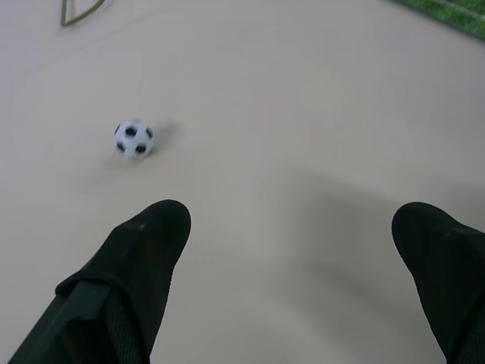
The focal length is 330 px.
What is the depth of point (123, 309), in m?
0.064
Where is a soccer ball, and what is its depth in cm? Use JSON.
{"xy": [133, 134], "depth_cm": 21.4}
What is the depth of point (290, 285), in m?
0.119
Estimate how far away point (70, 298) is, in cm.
6.0
